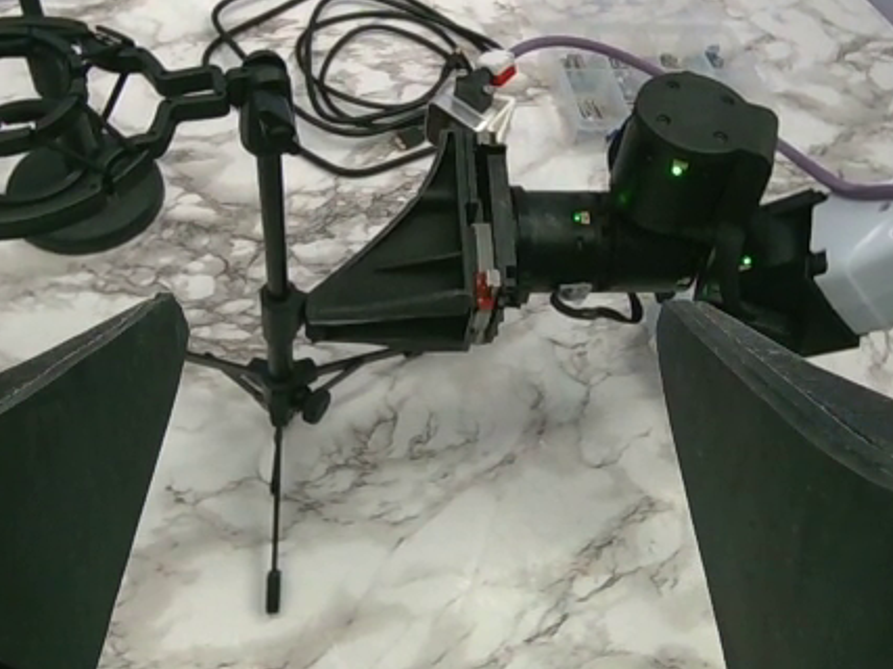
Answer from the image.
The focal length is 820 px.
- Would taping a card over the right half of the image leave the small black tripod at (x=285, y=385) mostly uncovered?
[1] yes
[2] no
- 1
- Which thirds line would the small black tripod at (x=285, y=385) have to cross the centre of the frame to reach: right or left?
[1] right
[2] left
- 1
